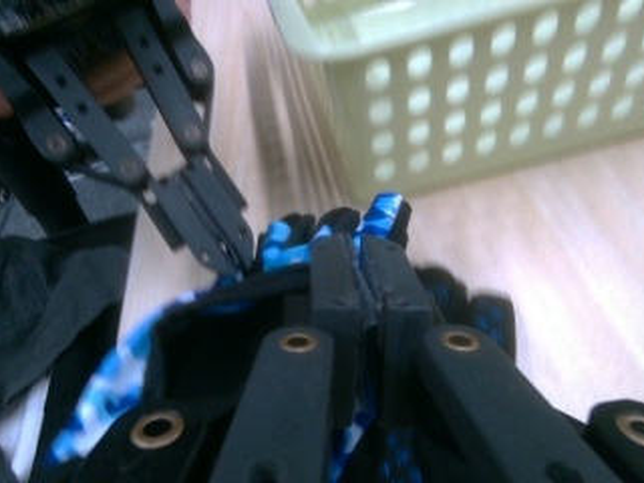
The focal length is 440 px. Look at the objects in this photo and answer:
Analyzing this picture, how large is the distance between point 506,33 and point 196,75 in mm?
106

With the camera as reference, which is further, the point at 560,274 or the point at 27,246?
the point at 27,246

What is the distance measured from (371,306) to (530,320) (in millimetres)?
106

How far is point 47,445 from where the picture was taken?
242mm

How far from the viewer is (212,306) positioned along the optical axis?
101 mm

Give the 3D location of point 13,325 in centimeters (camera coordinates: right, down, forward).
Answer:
(-21.2, 5.7, 29.3)

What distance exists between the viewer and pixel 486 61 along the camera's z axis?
0.156 meters

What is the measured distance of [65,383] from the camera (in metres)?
0.262

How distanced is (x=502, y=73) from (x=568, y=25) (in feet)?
0.081

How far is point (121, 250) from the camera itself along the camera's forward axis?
342 mm

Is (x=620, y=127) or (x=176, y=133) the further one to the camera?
(x=620, y=127)

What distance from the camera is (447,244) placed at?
187 mm

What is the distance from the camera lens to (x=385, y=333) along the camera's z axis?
0.074 m

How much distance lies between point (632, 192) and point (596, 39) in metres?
0.067

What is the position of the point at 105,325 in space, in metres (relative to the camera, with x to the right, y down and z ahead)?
(-0.145, 0.056, 0.288)

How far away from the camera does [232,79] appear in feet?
0.982

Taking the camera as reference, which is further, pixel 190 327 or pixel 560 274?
pixel 560 274
